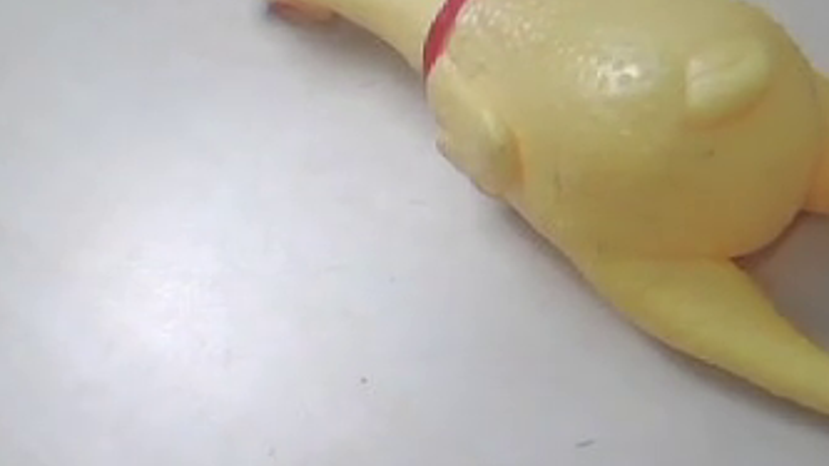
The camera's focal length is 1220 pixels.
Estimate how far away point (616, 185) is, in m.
0.346
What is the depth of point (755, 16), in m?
0.332
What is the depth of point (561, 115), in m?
0.352
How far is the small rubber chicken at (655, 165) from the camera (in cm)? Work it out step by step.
Actual span ≈ 8.6 cm
Edge pixels: (578, 265), (771, 18)
Span in the image = √((771 − 578)² + (265 − 18)²) = 313 px
Distance from the camera = focal length × actual span / span in the image = 1220 × 8.6 / 313 = 33.5 cm
